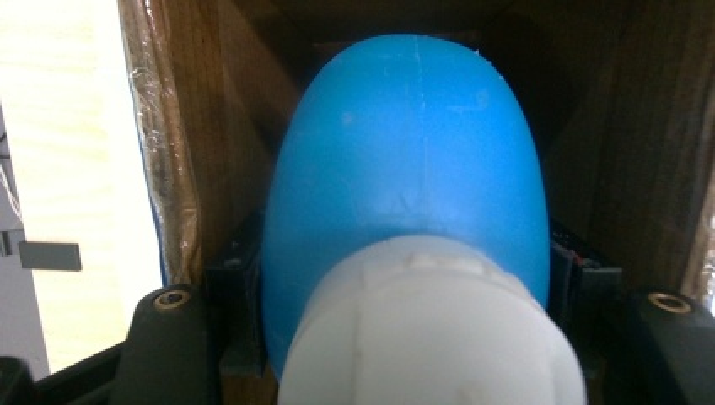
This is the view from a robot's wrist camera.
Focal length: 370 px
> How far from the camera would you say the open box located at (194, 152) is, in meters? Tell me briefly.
The range from the camera to the open box located at (194, 152) is 0.072 meters.
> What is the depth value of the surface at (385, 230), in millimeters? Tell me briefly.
The distance from the camera to the surface at (385, 230) is 63 millimeters.
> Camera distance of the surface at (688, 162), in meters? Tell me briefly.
The camera sees the surface at (688, 162) at a depth of 0.065 meters.
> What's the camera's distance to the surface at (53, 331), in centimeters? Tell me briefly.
The z-distance from the camera to the surface at (53, 331) is 28.3 centimeters.
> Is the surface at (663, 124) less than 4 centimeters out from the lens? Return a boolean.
false
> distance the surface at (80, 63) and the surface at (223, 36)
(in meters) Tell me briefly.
The distance separating the surface at (80, 63) and the surface at (223, 36) is roughly 0.219 meters.
